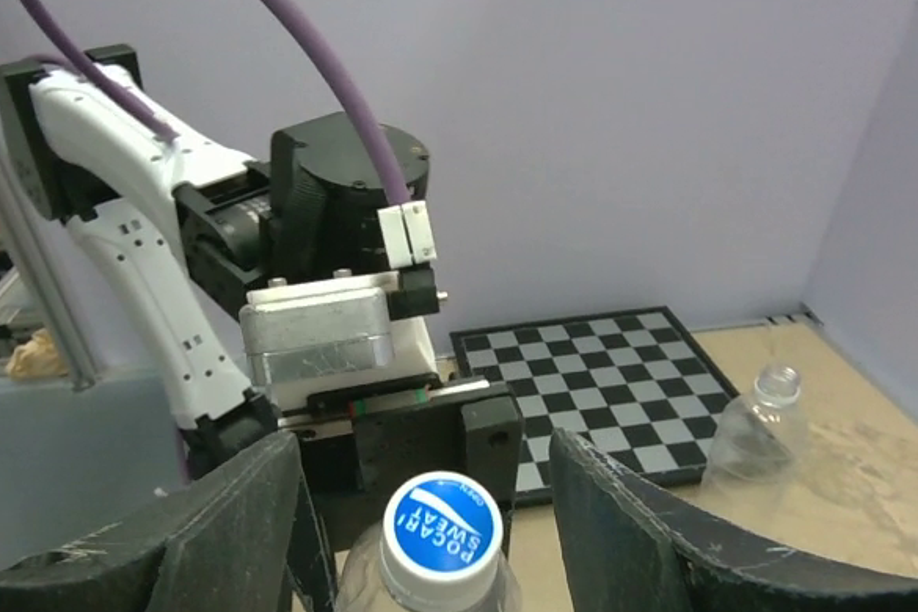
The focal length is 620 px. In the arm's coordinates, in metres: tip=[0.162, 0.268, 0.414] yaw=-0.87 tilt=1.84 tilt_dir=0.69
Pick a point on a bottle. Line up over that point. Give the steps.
Bottle: pixel (763, 433)
Spot straight below the gripper: (424, 470)
Offset right in the picture ~ 0.248 m
Offset up in the picture ~ 0.249 m
Picture right, in the arm's axes = (cos(yaw), sin(yaw)) = (cos(-0.87), sin(-0.87)) = (0.645, -0.764)
Picture up, in the arm's axes = (-sin(yaw), cos(yaw)) = (0.764, 0.645)
Move = offset right * picture right + offset up * picture up = 0.248 * (0.645, -0.764) + 0.249 * (0.764, 0.645) = (0.350, -0.029) m
Target = tip + move = (0.162, 0.268) + (0.350, -0.029) = (0.512, 0.239) m
Length of the move = sqrt(0.350**2 + (-0.029)**2) = 0.351 m
Already lined up (within 0.02 m)? 0.351 >= 0.02, so no
